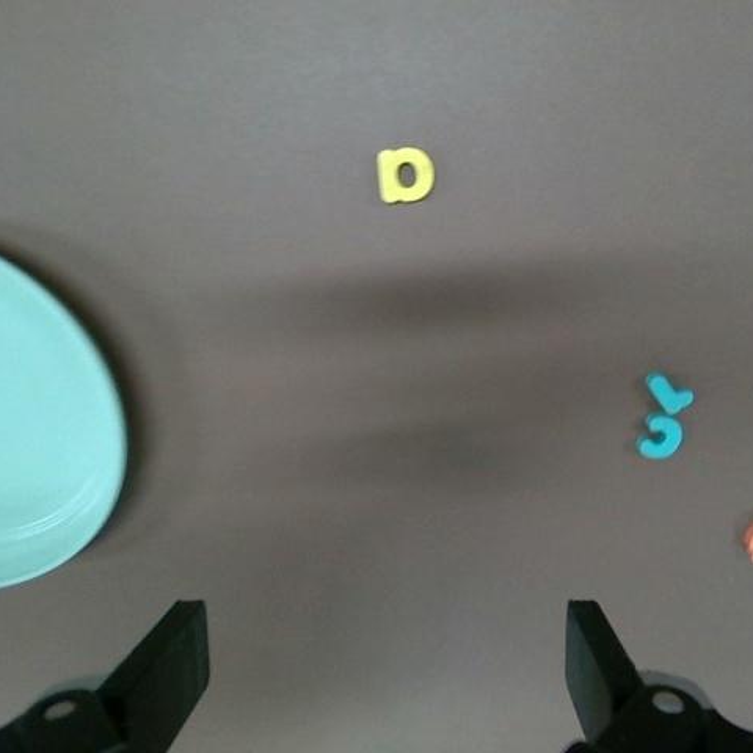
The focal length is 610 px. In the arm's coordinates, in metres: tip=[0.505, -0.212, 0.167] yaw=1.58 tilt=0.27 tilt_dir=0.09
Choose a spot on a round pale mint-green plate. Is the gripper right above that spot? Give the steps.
Round pale mint-green plate: at (22, 422)
Spot straight below the gripper: (398, 384)
Gap right in the image ≈ -0.199 m
Gap up in the image ≈ -0.010 m
Image right, in the arm's axes = (cos(yaw), sin(yaw)) = (cos(1.58), sin(1.58)) = (-0.009, 1.000)
Image up, in the arm's axes = (-sin(yaw), cos(yaw)) = (-1.000, -0.009)
Move = gap right × image right + gap up × image up = -0.199 × (-0.009, 1.000) + (-0.010) × (-1.000, -0.009) = (0.012, -0.199) m
Goal = tip + move = (0.505, -0.212) + (0.012, -0.199) = (0.517, -0.411) m
Length of the move = √(0.012² + (-0.199)²) = 0.199 m
Lined up (within 0.02 m)? 0.199 ≥ 0.02, so no
